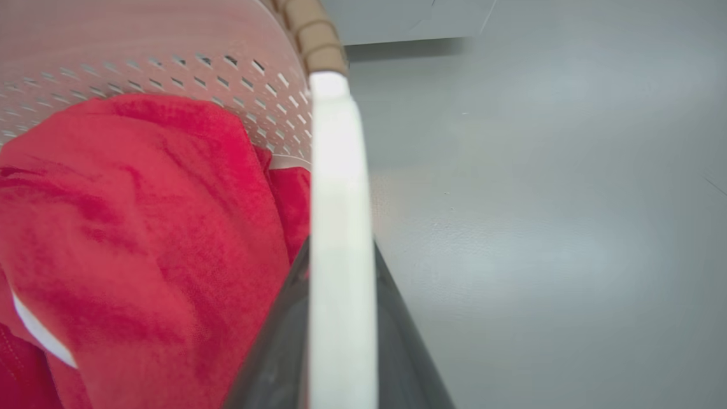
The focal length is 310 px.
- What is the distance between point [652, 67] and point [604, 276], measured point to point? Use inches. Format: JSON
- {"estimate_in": 7}
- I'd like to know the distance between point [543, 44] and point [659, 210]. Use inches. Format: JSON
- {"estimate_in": 7}
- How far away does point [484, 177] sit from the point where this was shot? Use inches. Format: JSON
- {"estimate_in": 11}
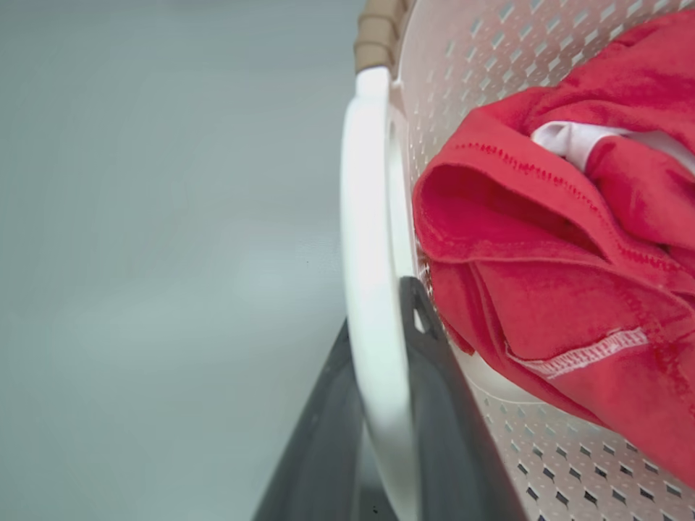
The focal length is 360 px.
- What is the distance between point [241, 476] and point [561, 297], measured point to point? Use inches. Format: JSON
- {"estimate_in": 14}
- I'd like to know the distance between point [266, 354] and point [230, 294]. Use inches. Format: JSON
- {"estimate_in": 3}
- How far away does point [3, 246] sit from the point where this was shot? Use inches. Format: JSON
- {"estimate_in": 15}
